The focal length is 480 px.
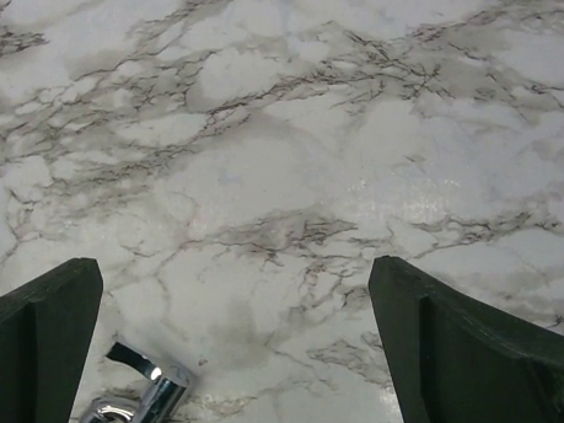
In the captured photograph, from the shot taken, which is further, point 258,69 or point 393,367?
point 258,69

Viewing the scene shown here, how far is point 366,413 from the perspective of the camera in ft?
1.148

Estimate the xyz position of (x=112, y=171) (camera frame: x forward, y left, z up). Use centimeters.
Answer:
(38.7, 13.9, 3.3)

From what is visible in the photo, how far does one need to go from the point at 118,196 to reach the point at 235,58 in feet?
0.481

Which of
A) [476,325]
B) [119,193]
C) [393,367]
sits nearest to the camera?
[476,325]

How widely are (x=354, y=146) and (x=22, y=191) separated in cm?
27.6

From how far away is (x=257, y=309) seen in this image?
1.197 feet

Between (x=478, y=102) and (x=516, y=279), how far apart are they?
133 millimetres

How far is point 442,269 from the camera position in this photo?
357 mm

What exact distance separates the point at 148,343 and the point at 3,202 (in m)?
0.174

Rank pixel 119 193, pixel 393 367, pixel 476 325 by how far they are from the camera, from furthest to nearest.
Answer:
1. pixel 119 193
2. pixel 393 367
3. pixel 476 325

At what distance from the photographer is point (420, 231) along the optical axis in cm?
36.1

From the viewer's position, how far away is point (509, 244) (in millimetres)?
355

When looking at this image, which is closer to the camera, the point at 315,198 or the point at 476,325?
the point at 476,325

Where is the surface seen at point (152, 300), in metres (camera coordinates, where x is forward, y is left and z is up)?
(0.372, 0.101, -0.070)

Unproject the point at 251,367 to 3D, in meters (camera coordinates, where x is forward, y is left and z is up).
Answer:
(0.361, 0.023, -0.116)

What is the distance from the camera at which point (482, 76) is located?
37.0 centimetres

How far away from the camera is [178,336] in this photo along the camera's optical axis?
368mm

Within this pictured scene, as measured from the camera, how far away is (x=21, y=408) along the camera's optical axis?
9.7 cm

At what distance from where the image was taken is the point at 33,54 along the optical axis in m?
0.406

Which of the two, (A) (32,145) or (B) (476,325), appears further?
(A) (32,145)

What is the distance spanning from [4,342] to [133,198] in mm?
303

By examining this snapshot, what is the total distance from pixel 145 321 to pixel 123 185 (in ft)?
0.362
